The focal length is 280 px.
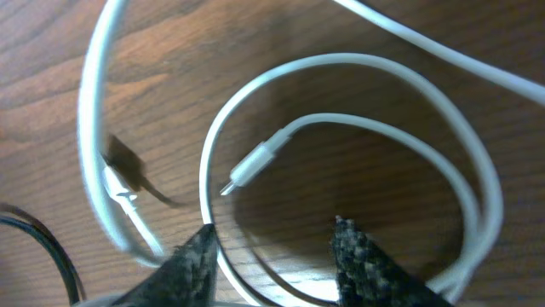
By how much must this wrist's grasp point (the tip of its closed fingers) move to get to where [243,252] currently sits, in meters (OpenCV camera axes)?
(-0.011, 0.006, 0.016)

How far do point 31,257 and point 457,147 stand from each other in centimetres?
22.7

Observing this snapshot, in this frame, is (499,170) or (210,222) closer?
(499,170)

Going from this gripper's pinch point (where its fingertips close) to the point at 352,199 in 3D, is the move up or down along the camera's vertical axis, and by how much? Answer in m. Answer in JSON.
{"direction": "up", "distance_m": 0.019}

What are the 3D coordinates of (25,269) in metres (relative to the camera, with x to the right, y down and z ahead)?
(-0.150, 0.072, 0.169)

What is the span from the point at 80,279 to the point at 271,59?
0.156 meters

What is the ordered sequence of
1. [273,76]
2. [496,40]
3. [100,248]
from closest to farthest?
1. [496,40]
2. [273,76]
3. [100,248]

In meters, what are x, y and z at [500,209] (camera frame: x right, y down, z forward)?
(0.066, 0.016, 0.078)

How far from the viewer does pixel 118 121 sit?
0.129 metres

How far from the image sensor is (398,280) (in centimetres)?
6.1

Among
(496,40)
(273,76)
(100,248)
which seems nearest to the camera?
(496,40)

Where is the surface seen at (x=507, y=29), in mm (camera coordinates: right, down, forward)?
(64, -33, 74)

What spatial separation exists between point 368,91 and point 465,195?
4.2 cm

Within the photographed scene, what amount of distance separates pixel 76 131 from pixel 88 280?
8.0 cm

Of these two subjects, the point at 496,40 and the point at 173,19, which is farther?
the point at 173,19

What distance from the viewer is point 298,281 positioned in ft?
0.340

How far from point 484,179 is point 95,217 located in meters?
0.166

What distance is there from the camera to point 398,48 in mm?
84

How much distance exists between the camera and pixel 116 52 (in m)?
0.126

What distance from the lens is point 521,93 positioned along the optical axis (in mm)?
74

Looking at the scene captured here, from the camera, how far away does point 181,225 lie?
12.1 cm

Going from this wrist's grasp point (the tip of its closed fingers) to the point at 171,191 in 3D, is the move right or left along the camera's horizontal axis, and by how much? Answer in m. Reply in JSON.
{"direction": "left", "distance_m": 0.043}

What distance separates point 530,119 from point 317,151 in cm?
5.9

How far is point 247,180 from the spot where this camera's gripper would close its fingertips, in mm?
28

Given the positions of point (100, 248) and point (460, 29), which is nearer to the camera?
point (460, 29)

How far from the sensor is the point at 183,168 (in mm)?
118

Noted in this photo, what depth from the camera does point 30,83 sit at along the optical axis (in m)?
0.151
